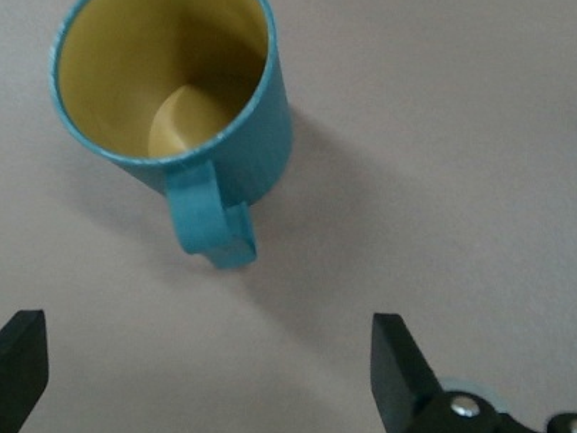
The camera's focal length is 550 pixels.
Fingertips to the handle, what's the distance in cm? Round it. Digits only. 4
Compared with the jaws, is the cup on the left or the right? left
how far till the fingertips are even with the cup
(in cm) Round it. Digits only. 12
